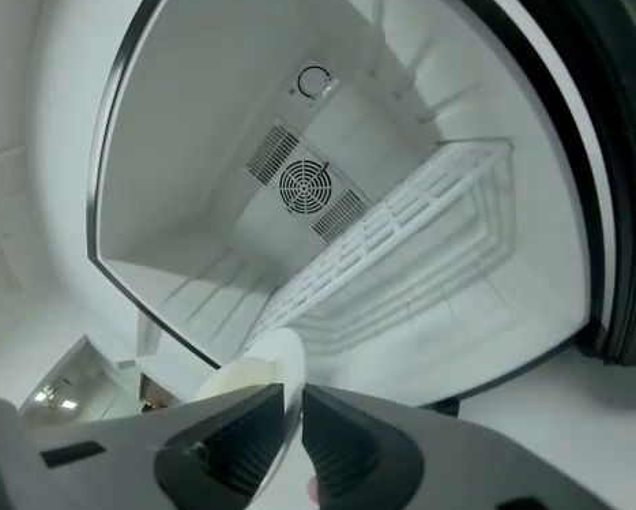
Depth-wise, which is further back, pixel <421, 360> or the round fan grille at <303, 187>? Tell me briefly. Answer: The round fan grille at <303, 187>, I'd say.
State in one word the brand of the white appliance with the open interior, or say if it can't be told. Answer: Unknown
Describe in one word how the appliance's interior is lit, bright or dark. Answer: Bright
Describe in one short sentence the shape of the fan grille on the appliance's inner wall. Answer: The fan grille is round.
